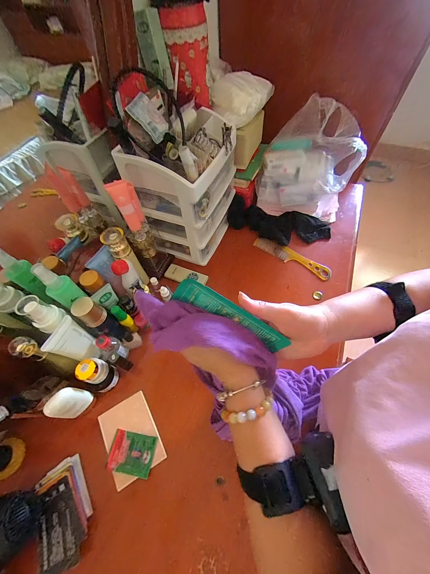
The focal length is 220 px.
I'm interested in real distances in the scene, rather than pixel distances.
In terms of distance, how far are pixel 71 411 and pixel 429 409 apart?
469mm

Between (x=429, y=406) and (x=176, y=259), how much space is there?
1.725ft

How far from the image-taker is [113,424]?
409mm

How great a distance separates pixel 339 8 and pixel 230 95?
0.227 meters

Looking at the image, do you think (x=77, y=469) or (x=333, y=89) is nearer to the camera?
(x=77, y=469)

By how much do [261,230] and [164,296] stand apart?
328mm

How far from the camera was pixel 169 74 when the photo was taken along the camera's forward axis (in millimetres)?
450

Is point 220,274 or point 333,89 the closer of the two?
point 220,274

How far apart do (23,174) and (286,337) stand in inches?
79.14

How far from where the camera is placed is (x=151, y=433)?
399 mm

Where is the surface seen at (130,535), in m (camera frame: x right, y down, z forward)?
(-0.129, 0.376, 0.340)

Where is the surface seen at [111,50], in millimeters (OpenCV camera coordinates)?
(-173, -394, 374)

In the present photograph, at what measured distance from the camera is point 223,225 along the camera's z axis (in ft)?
2.120

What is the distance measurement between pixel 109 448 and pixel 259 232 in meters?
0.583

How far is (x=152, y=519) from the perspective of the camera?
1.155 feet

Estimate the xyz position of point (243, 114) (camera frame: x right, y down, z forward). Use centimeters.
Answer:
(6.8, -40.5, 52.6)

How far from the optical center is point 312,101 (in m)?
0.520

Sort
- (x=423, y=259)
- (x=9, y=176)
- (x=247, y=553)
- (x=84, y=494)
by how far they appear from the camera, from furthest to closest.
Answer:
(x=423, y=259) → (x=9, y=176) → (x=84, y=494) → (x=247, y=553)

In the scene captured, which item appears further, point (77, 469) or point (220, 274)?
point (220, 274)

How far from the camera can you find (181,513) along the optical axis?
35.6 cm

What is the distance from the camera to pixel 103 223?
0.539 m

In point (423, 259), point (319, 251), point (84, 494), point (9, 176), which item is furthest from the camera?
point (423, 259)

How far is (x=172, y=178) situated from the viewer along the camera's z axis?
395mm
